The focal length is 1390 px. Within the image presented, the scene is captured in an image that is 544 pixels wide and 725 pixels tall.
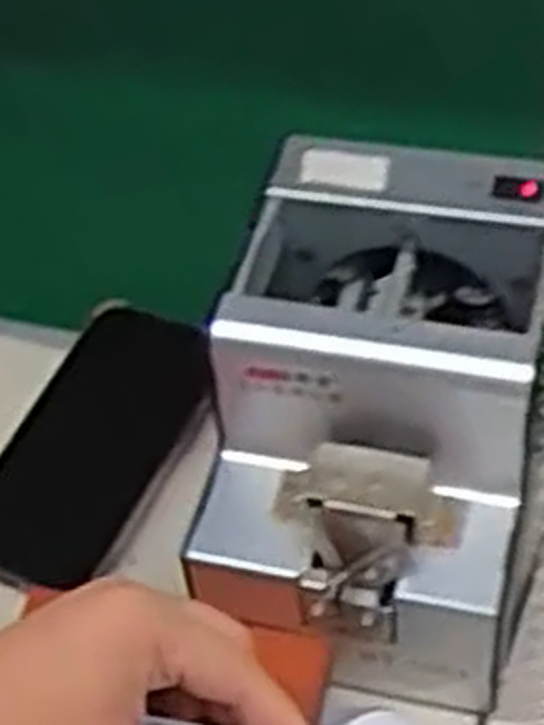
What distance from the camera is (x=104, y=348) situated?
0.718 meters

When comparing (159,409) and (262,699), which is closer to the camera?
(262,699)

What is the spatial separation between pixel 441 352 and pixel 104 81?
50.3 cm

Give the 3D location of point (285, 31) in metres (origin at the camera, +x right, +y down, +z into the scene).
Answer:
(0.011, -0.280, 1.195)

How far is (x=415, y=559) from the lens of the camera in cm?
52.6

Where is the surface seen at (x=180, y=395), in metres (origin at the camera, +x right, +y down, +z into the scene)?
(-0.047, 0.017, 0.716)

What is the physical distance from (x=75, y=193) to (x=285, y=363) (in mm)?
488

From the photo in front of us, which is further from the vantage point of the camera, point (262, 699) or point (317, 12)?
point (317, 12)

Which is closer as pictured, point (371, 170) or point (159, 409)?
point (371, 170)

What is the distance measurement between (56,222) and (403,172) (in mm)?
458

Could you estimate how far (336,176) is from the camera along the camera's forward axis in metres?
0.588

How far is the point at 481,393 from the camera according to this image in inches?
20.45

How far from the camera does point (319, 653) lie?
573mm

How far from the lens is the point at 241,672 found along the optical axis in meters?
0.488

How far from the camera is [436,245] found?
58.4cm

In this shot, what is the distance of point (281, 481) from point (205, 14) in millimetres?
726

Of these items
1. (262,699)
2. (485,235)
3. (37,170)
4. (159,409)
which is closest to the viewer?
(262,699)

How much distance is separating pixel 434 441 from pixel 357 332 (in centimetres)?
5.5

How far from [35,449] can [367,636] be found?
0.809 feet

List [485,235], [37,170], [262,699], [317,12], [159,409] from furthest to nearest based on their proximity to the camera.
[317,12], [37,170], [159,409], [485,235], [262,699]

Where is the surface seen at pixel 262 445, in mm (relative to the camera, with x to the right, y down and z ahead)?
(-4, 34, 568)

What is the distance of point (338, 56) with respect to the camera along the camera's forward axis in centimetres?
121.3

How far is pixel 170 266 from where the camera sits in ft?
3.288
